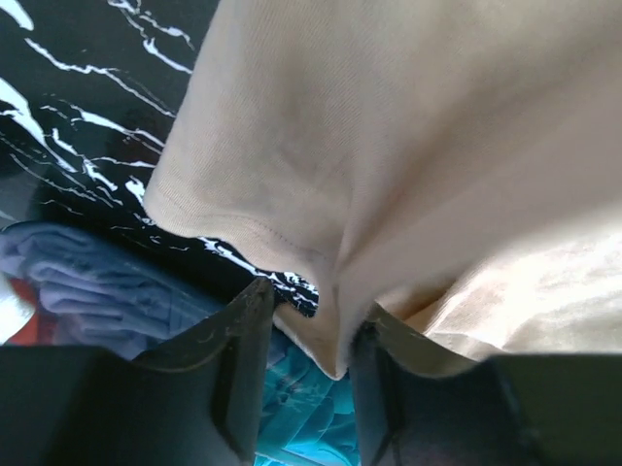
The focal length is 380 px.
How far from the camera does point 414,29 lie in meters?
0.082

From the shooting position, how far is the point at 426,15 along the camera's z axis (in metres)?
0.080

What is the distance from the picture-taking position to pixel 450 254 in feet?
0.395

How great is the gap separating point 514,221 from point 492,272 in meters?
0.025

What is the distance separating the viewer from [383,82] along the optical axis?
9.3 centimetres

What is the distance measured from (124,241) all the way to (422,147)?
0.182 meters

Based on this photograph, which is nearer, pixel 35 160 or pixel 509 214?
pixel 509 214

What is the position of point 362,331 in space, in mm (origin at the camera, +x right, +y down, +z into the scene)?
(13, 26, 103)

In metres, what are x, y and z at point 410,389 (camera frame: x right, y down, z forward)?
(0.015, 0.023, 0.056)

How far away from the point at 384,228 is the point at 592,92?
0.208 feet

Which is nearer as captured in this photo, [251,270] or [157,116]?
[157,116]

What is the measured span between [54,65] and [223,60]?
0.070 m

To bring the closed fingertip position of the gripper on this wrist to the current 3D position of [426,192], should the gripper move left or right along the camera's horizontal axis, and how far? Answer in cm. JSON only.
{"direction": "right", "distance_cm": 3.6}

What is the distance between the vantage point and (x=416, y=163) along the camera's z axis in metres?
0.110

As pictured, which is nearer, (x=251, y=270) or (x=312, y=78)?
(x=312, y=78)

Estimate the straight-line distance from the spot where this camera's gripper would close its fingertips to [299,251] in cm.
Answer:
1.4

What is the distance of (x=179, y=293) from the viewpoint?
0.223 meters

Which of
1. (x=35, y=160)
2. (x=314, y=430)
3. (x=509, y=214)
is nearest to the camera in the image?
(x=509, y=214)

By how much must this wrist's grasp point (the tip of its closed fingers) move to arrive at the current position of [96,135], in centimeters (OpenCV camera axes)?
(-8.4, -6.0, 0.0)

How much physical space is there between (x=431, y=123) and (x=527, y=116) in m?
0.023

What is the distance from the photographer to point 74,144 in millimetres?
157

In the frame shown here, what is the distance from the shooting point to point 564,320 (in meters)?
0.153

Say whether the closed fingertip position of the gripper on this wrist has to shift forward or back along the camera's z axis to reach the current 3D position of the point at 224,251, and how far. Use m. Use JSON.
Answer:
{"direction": "forward", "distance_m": 0.051}

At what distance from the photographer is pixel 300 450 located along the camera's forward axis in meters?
0.226

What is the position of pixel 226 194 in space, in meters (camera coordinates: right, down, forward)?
(-0.030, -0.015, 0.132)

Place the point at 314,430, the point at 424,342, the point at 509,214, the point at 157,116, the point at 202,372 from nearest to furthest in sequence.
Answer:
the point at 202,372 → the point at 424,342 → the point at 509,214 → the point at 157,116 → the point at 314,430

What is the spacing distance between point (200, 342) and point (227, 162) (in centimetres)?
6.1
